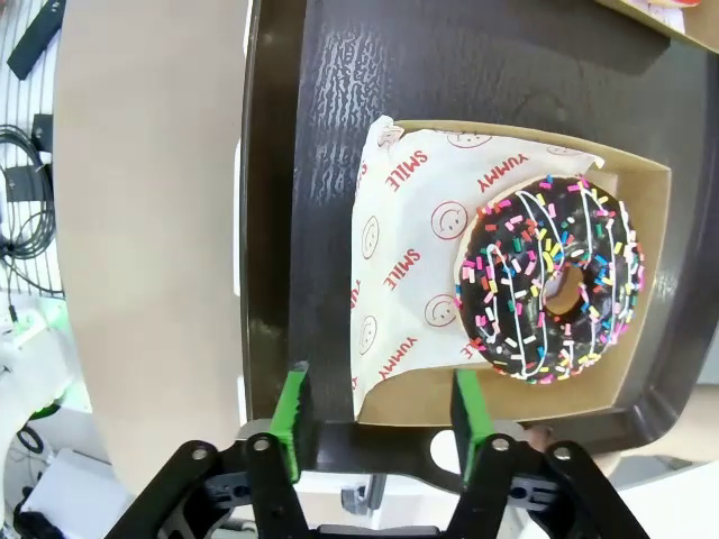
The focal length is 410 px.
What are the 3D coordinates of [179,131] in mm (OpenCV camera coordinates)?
(-184, -149, 366)

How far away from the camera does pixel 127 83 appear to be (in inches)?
13.53

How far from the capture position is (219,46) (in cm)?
33.9

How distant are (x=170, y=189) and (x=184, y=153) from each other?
41mm

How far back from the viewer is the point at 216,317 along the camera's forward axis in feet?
1.429

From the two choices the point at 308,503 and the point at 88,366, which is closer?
the point at 88,366

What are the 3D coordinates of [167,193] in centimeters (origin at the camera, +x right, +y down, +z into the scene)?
(-20.1, -8.9, 38.7)

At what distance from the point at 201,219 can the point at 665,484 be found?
103.9cm

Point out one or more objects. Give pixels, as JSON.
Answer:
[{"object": "sprinkled donut", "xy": [551, 286]}]

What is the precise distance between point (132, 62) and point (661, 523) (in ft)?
4.734

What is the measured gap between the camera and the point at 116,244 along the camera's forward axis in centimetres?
40.2

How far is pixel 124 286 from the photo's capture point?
0.419 m

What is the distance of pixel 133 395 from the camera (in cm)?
47.0

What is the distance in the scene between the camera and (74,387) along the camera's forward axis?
62.4 cm

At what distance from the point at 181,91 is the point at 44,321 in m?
0.509

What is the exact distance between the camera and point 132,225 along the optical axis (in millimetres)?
396

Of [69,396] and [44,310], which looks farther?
[69,396]

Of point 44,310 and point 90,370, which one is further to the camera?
point 44,310
